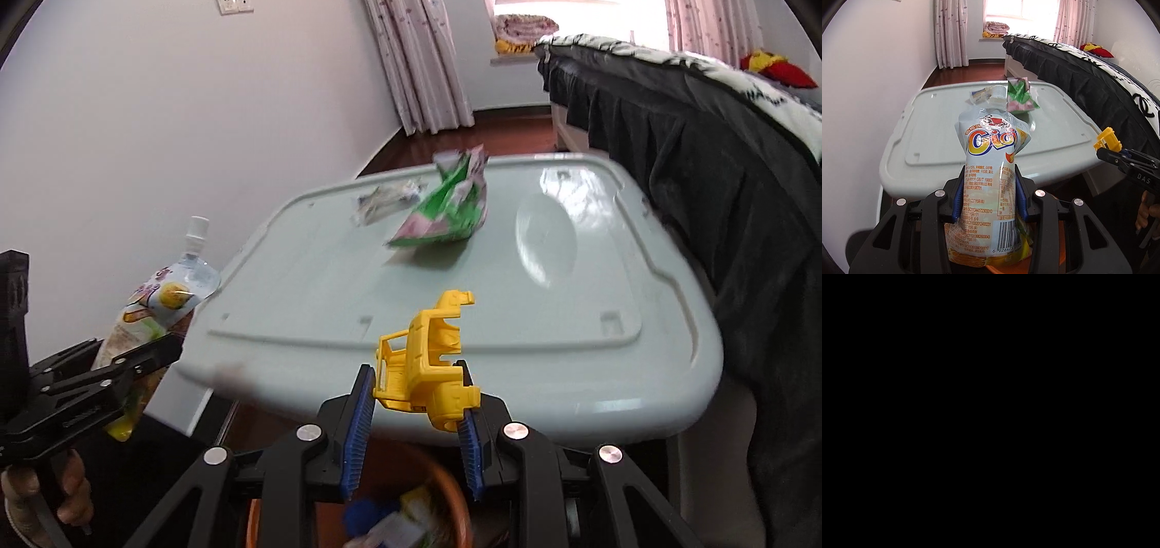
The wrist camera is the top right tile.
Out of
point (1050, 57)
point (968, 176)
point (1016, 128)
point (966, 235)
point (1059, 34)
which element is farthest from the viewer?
point (1059, 34)

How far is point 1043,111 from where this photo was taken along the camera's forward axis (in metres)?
0.401

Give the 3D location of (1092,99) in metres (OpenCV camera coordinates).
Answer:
(0.401, -0.147, 0.393)

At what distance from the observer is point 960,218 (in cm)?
7.1

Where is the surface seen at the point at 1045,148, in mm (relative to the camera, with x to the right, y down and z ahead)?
(127, 27, 292)

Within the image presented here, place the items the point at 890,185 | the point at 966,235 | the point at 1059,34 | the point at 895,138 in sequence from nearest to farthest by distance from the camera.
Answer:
the point at 966,235
the point at 890,185
the point at 895,138
the point at 1059,34

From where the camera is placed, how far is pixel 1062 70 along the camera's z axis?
52.3 centimetres

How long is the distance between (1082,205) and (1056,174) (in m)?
0.208

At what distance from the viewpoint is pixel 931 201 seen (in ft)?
0.214

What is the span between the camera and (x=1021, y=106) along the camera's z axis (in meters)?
0.345

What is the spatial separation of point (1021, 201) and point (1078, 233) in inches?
1.72

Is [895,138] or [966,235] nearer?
[966,235]

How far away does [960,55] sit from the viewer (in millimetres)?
1687

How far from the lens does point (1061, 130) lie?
13.36 inches

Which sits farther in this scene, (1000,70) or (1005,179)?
(1000,70)

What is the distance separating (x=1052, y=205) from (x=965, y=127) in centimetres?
8.6

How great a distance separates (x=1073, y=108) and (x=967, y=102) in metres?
0.392

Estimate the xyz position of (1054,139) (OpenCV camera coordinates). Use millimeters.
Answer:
(163, 7, 313)

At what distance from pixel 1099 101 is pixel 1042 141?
1.048 feet

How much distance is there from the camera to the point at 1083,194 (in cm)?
47.5

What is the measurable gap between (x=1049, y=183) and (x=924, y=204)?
249 millimetres

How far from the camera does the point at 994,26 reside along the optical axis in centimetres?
160.7

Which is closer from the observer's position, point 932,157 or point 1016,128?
point 1016,128
